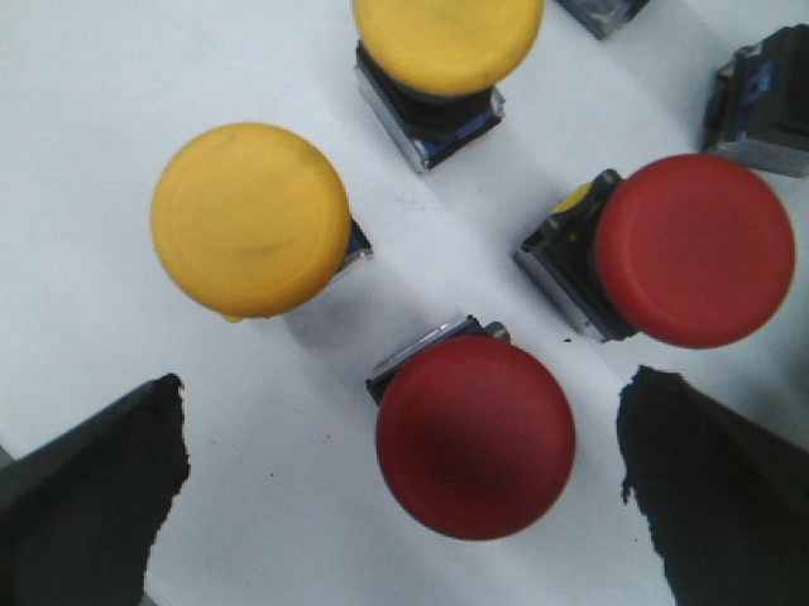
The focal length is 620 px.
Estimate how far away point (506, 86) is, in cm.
19.7
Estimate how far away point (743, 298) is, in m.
0.119
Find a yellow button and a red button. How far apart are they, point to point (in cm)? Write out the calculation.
Yellow button: pixel (250, 220), depth ≈ 11.7 cm
Red button: pixel (475, 436), depth ≈ 11.7 cm
Gap across the image ≈ 5.9 cm
Depth gap = 11.7 − 11.7 = 0.0 cm
Straight-line distance = √(gap across the image² + depth gap²) = √(5.9² + 0.0²) = 5.9 cm
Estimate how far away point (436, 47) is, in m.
0.120
